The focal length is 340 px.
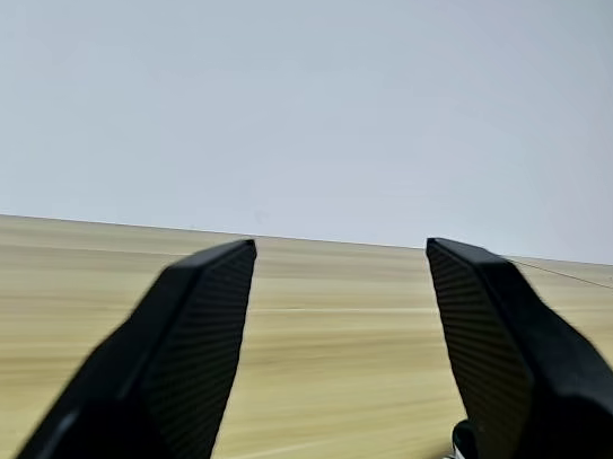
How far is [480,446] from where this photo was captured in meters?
0.070

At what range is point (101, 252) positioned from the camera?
46.8 centimetres

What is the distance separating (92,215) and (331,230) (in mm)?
414

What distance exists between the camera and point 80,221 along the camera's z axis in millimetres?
551

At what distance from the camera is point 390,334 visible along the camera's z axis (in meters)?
0.356

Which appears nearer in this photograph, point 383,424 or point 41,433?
point 41,433

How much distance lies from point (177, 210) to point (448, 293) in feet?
1.855

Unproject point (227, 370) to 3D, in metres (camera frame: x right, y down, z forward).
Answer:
(-0.019, 0.034, 0.083)

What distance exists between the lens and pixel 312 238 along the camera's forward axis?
2.235 feet

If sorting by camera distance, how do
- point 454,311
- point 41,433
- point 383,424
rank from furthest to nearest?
point 383,424 → point 454,311 → point 41,433

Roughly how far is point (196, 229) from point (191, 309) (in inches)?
22.33

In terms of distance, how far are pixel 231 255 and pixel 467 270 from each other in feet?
0.176

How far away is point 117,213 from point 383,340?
1.496 ft

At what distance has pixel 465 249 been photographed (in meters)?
0.080

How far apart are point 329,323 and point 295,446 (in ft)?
0.535

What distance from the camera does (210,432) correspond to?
0.074m

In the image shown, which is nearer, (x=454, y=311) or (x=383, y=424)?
(x=454, y=311)

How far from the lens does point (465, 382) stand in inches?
2.99

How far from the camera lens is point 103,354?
56 millimetres

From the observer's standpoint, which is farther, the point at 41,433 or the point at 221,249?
the point at 221,249

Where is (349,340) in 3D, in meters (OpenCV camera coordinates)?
(0.042, 0.109, 0.333)

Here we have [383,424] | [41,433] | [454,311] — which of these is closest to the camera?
[41,433]

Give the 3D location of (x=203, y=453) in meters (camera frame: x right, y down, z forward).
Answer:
(-0.021, 0.046, 0.071)
